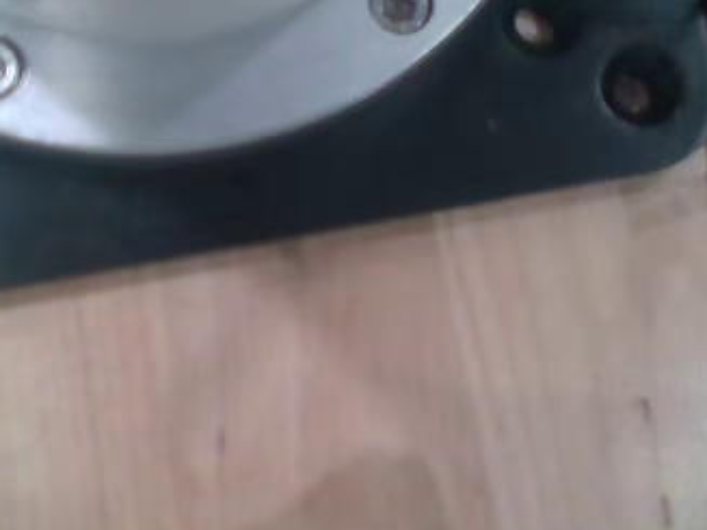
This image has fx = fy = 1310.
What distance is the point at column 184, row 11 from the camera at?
Its depth is about 16.6 cm.
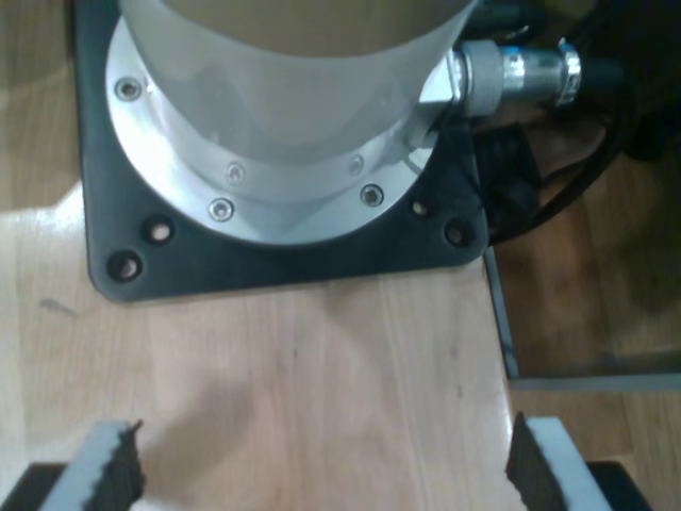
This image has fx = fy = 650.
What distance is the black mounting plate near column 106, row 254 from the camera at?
Its depth is about 22.9 cm.
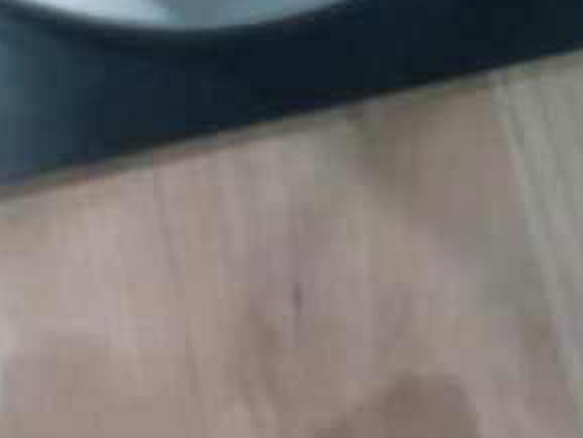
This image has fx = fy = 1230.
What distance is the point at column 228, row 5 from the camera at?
Its depth is about 16.6 cm.
